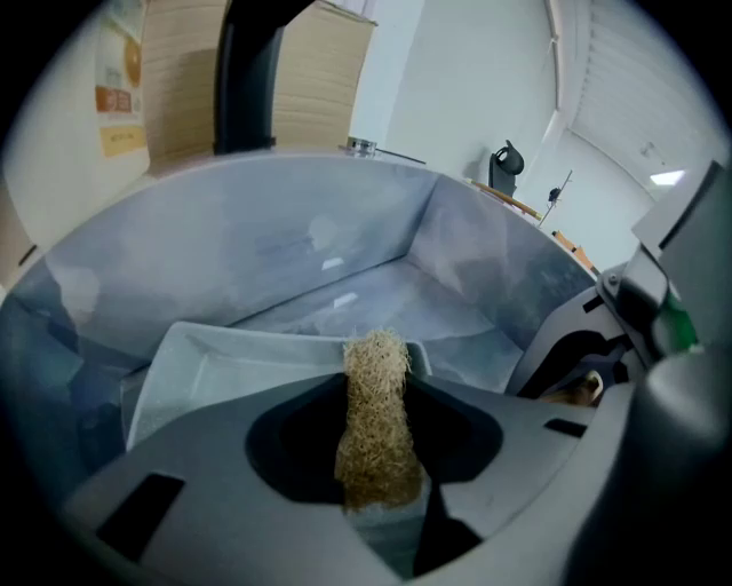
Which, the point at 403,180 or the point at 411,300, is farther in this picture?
the point at 411,300

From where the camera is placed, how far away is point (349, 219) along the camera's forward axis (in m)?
0.15

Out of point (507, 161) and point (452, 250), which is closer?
point (452, 250)

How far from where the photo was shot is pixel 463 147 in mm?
702

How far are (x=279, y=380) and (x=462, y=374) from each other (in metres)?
0.17

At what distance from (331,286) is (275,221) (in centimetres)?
10.3

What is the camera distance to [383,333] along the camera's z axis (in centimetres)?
10.2

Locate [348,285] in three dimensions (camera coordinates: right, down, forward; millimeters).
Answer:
(-25, -7, 206)

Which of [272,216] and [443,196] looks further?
[443,196]

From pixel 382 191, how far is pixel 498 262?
0.497ft

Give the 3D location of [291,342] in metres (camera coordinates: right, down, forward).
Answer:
(-0.055, 0.036, 0.113)

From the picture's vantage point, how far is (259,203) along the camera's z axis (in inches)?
3.61

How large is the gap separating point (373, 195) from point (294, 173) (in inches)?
3.01

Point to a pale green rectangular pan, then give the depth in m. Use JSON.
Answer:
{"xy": [228, 359], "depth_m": 0.114}

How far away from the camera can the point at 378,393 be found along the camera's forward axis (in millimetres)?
84

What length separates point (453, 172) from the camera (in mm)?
809

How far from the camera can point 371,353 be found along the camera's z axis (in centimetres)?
9.7

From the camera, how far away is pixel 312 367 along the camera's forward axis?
13.6 cm
